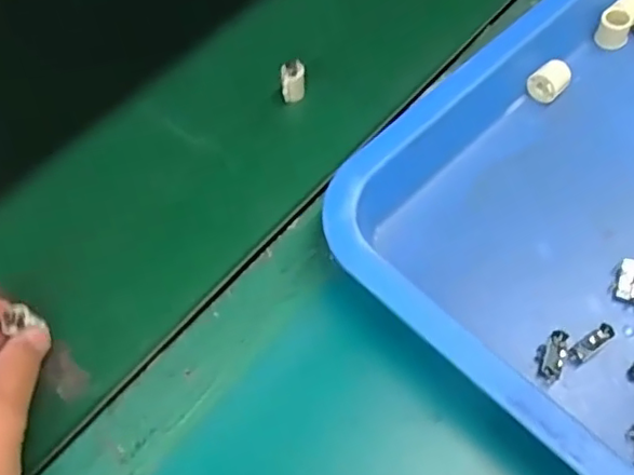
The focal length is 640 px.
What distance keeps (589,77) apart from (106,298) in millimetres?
326

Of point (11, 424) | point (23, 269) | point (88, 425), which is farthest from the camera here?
point (23, 269)

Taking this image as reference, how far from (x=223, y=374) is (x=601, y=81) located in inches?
11.80

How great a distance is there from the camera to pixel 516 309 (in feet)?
1.082

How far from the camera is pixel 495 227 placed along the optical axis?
35.1 cm

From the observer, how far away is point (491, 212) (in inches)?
14.01

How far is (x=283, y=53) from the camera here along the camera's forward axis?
0.436m

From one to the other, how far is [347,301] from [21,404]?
162 millimetres

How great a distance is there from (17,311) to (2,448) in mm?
78

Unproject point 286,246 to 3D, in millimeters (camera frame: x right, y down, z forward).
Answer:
(-17, 5, 358)

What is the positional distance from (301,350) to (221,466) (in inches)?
2.69

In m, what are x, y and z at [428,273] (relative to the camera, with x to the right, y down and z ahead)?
(0.060, 0.019, 0.343)

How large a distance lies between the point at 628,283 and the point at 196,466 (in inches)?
9.28

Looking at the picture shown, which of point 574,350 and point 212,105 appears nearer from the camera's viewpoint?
point 574,350

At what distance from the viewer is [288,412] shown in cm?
32.3

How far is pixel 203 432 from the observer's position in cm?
31.1

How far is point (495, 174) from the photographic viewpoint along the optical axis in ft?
1.203

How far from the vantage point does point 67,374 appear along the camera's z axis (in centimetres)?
32.8

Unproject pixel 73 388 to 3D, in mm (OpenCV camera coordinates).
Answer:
(-123, 76, 324)

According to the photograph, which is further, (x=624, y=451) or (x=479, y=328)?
(x=479, y=328)

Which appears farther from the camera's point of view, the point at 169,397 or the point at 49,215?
the point at 49,215

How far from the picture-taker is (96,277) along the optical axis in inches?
14.11

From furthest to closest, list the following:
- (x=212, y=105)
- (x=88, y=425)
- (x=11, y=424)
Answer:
(x=212, y=105) → (x=88, y=425) → (x=11, y=424)
